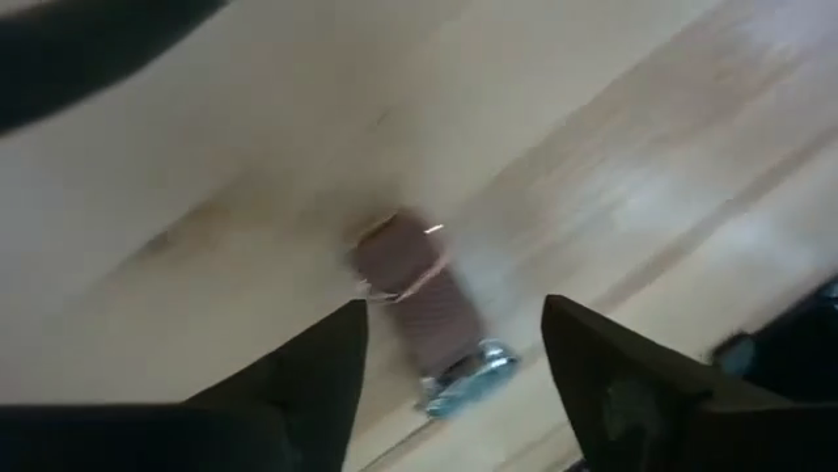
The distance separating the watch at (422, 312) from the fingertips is 0.6 inches.
